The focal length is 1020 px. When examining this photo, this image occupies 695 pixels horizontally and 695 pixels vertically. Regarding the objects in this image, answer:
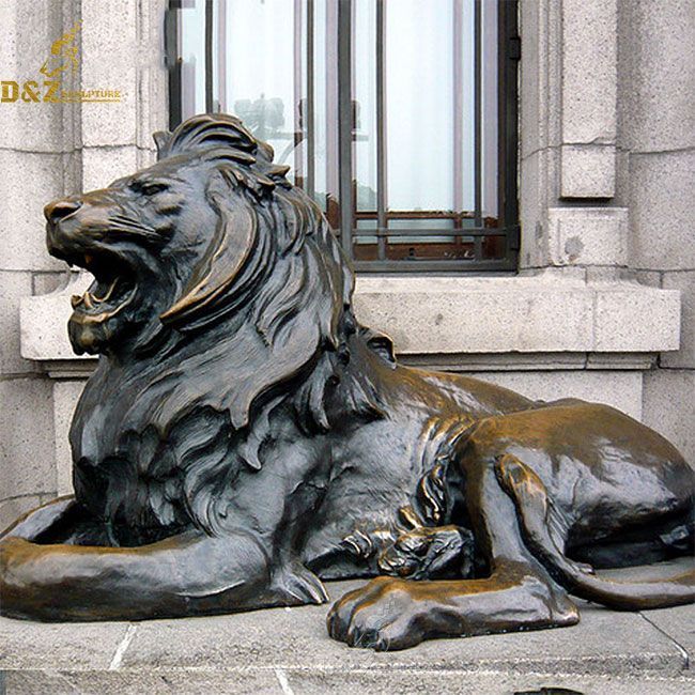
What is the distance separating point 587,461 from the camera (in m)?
3.03

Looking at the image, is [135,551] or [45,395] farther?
[45,395]

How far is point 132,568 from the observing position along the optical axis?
103 inches

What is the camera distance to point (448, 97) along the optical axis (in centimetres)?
499

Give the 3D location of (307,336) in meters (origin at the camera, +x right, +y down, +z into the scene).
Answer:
(-0.11, -0.03, 2.90)

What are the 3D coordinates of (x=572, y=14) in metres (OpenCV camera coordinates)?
(1.00, -1.48, 4.54)

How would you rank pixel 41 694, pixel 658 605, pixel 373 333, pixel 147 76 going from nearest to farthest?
pixel 41 694
pixel 658 605
pixel 373 333
pixel 147 76

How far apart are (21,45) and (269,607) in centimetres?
302

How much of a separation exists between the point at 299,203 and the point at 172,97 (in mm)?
2117

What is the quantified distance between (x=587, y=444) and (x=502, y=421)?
268mm

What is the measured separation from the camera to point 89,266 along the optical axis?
288cm

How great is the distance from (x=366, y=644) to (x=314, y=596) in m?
0.35

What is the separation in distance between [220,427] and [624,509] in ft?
4.03

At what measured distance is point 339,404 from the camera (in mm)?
3035

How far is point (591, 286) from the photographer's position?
457 centimetres

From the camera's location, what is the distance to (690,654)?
2.53 m

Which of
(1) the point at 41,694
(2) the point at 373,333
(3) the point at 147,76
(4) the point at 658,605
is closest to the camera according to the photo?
(1) the point at 41,694

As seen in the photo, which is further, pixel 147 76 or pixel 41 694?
pixel 147 76

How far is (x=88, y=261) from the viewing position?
112 inches

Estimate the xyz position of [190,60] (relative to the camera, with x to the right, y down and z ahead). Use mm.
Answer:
(-747, -1369, 4867)

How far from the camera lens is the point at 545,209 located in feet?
15.3

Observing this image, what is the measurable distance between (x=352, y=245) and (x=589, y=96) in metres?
1.29

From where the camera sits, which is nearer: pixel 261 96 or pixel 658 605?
pixel 658 605
